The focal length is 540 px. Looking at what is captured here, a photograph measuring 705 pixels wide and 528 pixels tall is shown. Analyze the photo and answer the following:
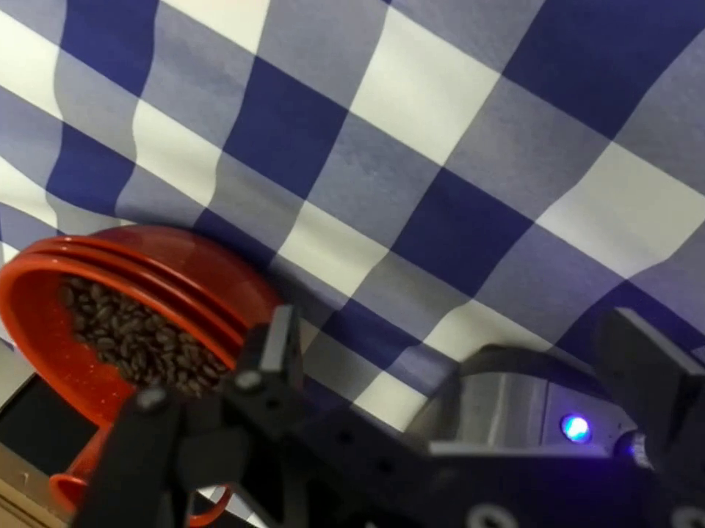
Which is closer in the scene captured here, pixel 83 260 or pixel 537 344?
pixel 83 260

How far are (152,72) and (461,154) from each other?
13.7 centimetres

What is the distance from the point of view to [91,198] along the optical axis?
11.96 inches

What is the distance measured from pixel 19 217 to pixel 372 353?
9.54 inches

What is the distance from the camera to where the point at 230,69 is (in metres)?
0.22

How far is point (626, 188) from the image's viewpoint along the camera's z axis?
196 mm

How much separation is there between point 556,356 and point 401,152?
128 millimetres

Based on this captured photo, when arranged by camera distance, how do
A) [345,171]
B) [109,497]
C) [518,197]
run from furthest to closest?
1. [345,171]
2. [518,197]
3. [109,497]

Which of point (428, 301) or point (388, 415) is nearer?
point (428, 301)

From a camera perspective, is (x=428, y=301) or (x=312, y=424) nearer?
(x=312, y=424)

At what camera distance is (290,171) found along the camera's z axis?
243mm

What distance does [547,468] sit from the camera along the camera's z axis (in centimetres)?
9.4

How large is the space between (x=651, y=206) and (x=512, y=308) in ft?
0.25

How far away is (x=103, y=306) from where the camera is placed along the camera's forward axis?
1.000 ft

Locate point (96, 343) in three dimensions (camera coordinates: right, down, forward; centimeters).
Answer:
(-15.5, 4.8, 32.5)

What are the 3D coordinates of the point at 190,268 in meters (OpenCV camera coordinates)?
(-0.072, 0.002, 0.239)

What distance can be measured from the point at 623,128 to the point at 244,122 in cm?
14.9

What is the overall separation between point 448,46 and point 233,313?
134 millimetres

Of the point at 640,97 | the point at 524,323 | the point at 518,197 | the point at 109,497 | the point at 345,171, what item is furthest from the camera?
the point at 524,323

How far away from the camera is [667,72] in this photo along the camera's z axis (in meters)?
0.17

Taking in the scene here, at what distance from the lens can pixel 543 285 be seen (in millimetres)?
237

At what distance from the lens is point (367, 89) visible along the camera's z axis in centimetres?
20.5

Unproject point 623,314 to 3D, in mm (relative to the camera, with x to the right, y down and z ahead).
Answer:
(75, 14, 151)
